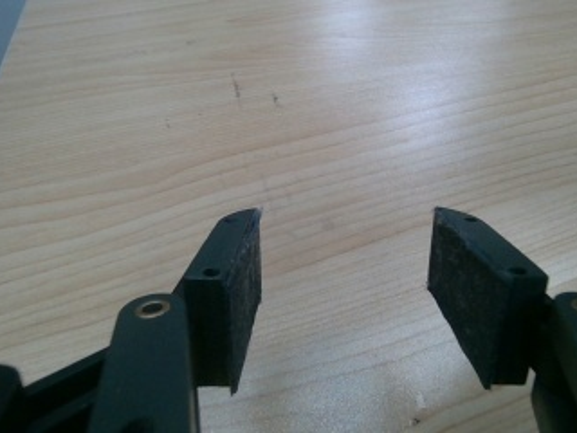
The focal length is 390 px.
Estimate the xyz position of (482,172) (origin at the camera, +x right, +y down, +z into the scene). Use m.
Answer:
(0.095, -0.022, 0.187)

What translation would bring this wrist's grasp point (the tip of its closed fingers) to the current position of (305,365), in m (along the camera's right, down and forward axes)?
(-0.009, 0.044, 0.021)

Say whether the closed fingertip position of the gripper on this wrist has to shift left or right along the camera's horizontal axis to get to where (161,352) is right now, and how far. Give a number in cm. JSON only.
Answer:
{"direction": "left", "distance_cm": 3.4}

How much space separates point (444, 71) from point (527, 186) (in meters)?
0.10

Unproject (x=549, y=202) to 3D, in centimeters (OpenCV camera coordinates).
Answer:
(11.9, -0.6, 17.2)

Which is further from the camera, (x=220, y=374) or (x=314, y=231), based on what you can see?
(x=314, y=231)

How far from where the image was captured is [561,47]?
0.848ft

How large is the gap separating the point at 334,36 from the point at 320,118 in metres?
0.10

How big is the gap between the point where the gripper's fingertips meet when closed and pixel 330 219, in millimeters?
62

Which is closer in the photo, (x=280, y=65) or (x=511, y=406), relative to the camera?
(x=511, y=406)

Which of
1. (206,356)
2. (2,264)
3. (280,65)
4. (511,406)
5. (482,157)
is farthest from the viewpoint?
(280,65)

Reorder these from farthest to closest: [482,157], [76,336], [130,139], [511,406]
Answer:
1. [130,139]
2. [482,157]
3. [76,336]
4. [511,406]

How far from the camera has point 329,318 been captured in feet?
0.47

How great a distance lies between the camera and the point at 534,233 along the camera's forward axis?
162 mm

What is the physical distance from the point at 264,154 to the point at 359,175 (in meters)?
0.05

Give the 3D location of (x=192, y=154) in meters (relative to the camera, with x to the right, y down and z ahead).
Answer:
(-0.051, -0.033, 0.210)

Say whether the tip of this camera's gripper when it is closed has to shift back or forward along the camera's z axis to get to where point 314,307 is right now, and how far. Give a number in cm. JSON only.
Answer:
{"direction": "forward", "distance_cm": 3.5}

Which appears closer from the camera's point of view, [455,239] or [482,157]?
[455,239]

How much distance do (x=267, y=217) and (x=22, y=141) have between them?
0.15m

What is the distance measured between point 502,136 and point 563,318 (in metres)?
0.17

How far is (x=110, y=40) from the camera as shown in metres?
0.30

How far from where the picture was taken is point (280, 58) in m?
0.27

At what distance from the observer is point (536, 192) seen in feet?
0.58

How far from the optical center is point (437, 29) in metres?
0.28

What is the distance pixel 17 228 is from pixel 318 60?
19.9cm

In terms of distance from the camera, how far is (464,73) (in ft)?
0.80

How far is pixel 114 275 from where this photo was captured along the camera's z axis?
163mm
